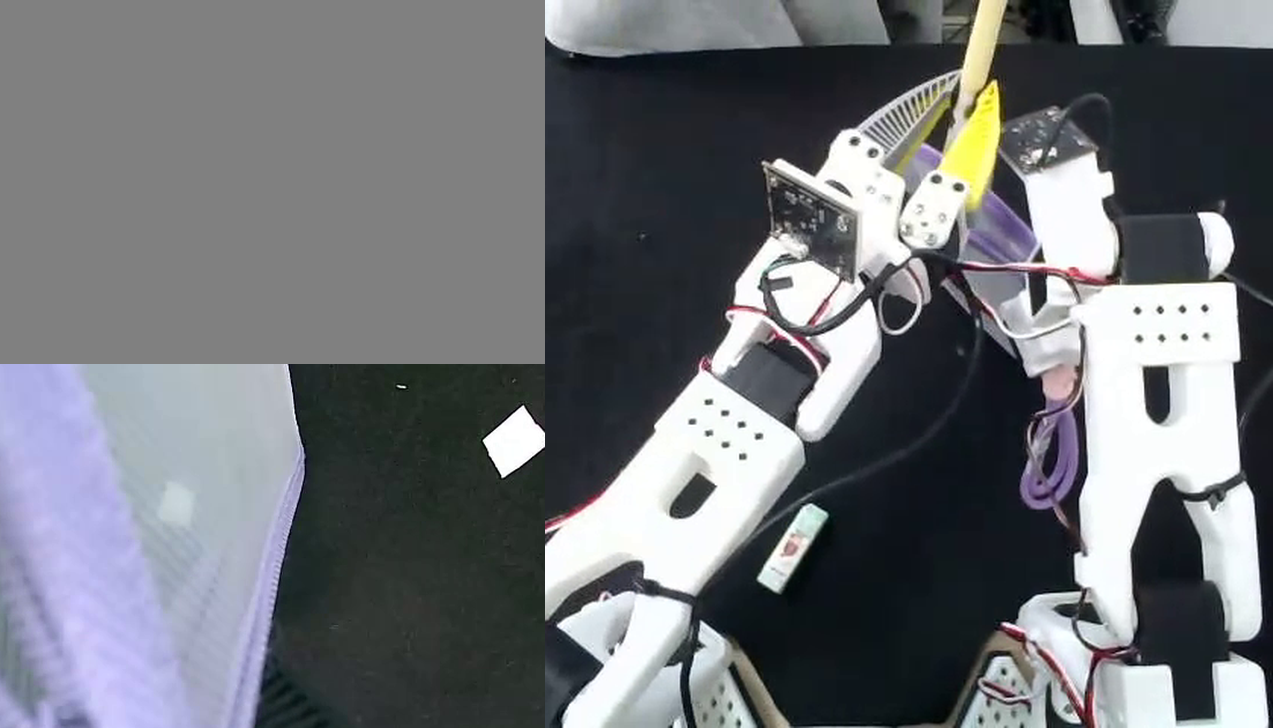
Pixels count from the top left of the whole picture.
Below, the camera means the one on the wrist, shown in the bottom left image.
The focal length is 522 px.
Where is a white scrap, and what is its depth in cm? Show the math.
Position in the image: (515, 441)
Edge pixels: (500, 424), (527, 460)
Apparent span = √((527 − 500)² + (460 − 424)²) = 45 px
True span ≈ 2.1 cm
Depth = focal length × true span ÷ apparent span = 522 × 2.1 ÷ 45 = 24.4 cm
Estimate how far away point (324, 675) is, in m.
0.269
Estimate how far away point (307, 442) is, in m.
0.239
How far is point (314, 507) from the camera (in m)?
0.246
